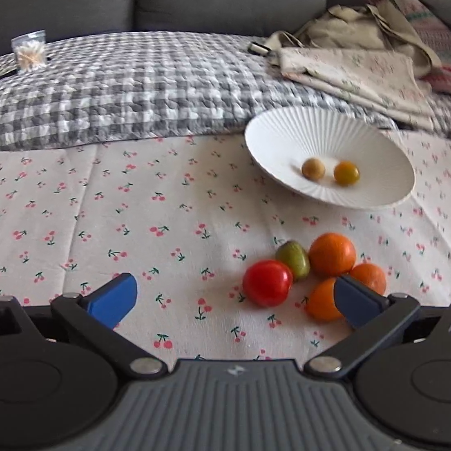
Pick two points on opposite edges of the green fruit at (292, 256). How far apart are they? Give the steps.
True size: about 3.4 cm
Opposite edges: (282, 245), (308, 275)
Apparent size = sqrt((308 - 282)^2 + (275 - 245)^2) = 40 px
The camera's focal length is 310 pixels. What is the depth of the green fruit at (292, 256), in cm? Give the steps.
Depth = focal length * true size / apparent size = 310 * 3.4 / 40 = 26.4 cm
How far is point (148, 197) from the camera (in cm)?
31.8
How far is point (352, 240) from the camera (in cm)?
29.8
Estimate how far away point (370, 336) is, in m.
0.067
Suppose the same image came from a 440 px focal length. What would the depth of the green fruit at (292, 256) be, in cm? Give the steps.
Depth = focal length * true size / apparent size = 440 * 3.4 / 40 = 37.4 cm
